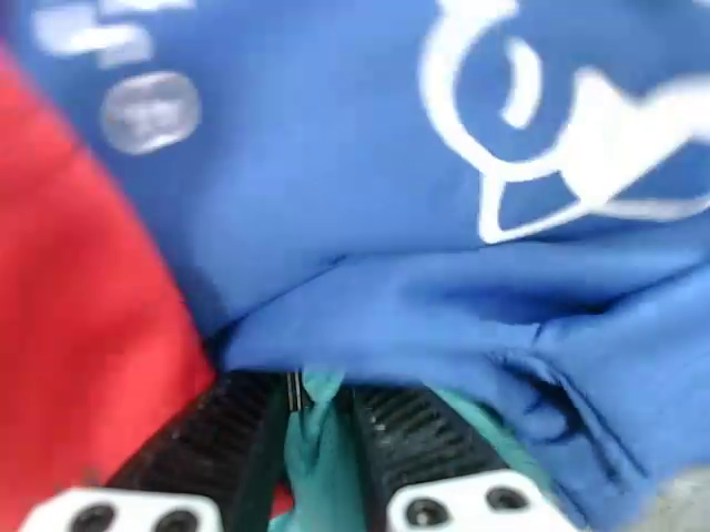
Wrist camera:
How far is point [198, 502] away from point [466, 501]? [cm]
Answer: 3.8 centimeters
the depth at point [477, 489]? [cm]
Answer: 7.5 centimeters
How much is the distance from point [233, 461] to point [57, 511]? [cm]
Answer: 2.6 centimeters
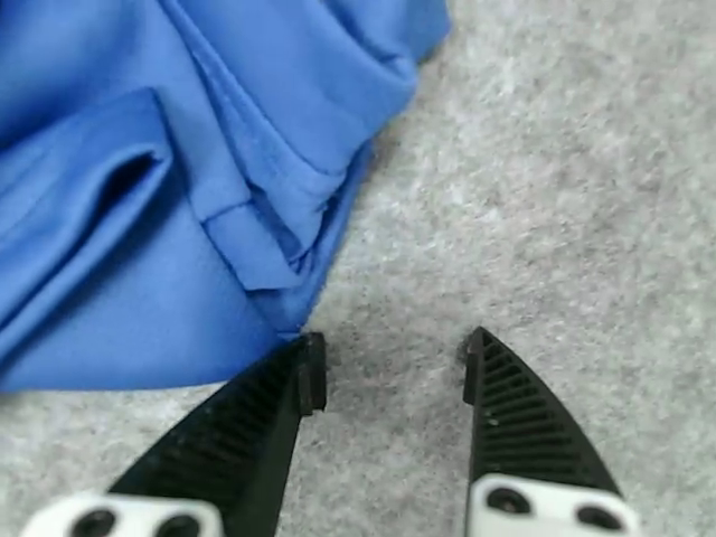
How far is point [668, 120] away from the blue shirt at pixel [134, 168]? [cm]
Answer: 10.7 centimeters
the depth at the blue shirt at pixel [134, 168]? [cm]
Answer: 9.0 centimeters
How much is the distance from point [554, 351] to point [506, 165]? [cm]
Answer: 4.8 centimeters
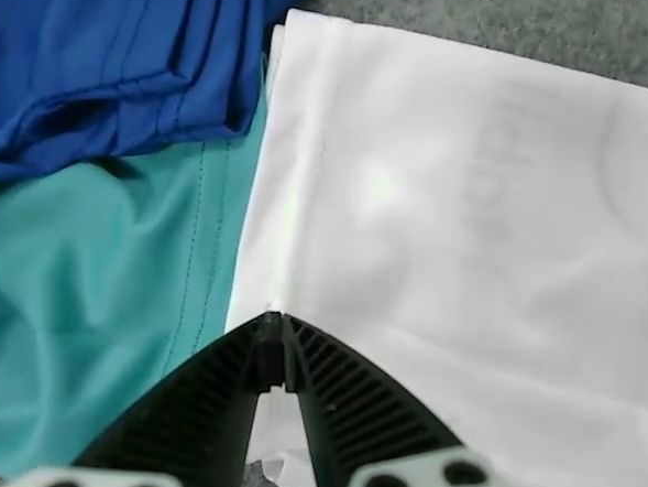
How far is the teal shirt at pixel [76, 306] away from point [421, 432]? [cm]
Answer: 10.5 centimeters
the depth at the teal shirt at pixel [76, 306]? [cm]
Answer: 14.3 centimeters
How much is the distance from point [19, 289] to point [149, 227]? [cm]
Answer: 3.9 centimeters
